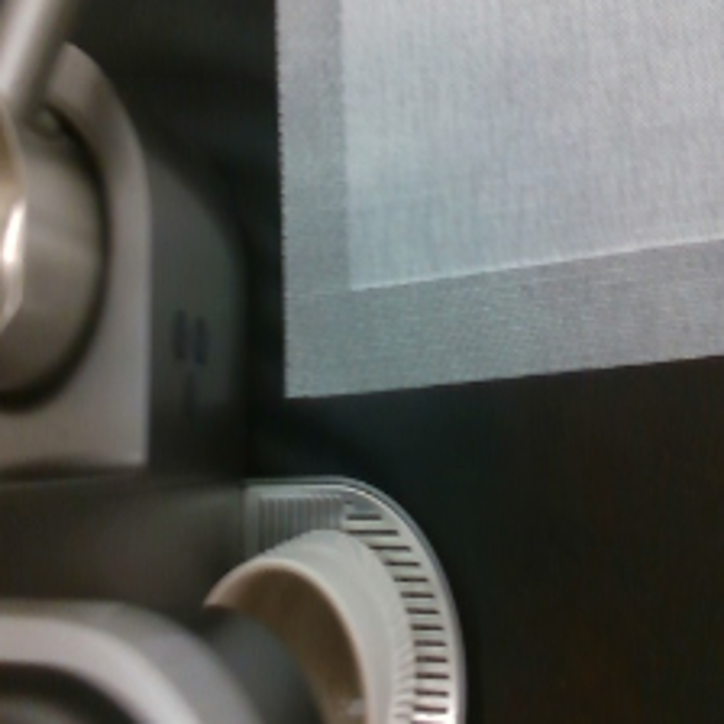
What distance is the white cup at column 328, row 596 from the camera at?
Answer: 35.4 cm
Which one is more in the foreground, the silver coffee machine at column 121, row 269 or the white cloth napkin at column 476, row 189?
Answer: the silver coffee machine
